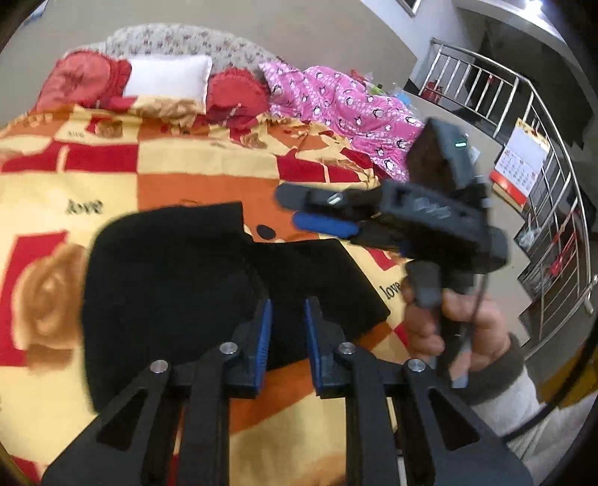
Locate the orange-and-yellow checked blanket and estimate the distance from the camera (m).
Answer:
(186, 180), 0.292 m

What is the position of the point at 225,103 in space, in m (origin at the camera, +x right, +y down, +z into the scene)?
(-0.228, -0.526, 0.721)

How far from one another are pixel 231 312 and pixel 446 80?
2564mm

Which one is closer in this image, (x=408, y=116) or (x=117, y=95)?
(x=117, y=95)

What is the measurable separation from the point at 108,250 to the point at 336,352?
0.194 m

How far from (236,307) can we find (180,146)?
26.1cm

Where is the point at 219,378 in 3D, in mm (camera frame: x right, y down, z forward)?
(-21, 42, 61)

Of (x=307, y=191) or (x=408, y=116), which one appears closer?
(x=307, y=191)

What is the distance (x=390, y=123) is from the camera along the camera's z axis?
34.16 inches

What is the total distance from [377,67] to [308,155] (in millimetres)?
1451

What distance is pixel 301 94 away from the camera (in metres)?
0.966

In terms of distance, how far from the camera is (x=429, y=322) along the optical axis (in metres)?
0.136

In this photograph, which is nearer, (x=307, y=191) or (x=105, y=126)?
(x=307, y=191)

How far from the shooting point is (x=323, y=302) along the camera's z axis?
22.0cm

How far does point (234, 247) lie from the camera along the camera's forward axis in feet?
0.695

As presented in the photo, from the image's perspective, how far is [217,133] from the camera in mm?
728

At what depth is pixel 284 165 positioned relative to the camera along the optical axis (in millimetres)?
418

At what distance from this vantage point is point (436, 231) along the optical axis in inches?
4.19
